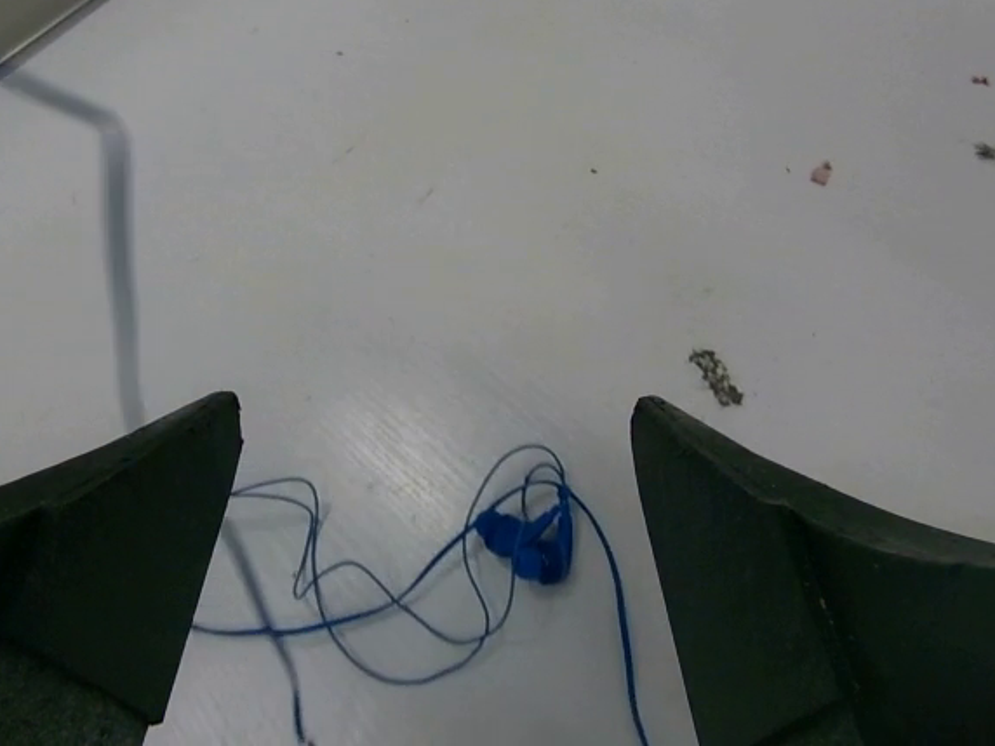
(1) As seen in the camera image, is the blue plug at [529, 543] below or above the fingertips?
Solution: Below.
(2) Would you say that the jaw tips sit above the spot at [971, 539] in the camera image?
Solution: Yes.
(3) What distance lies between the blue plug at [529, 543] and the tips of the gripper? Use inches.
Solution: Roughly 5.2 inches.
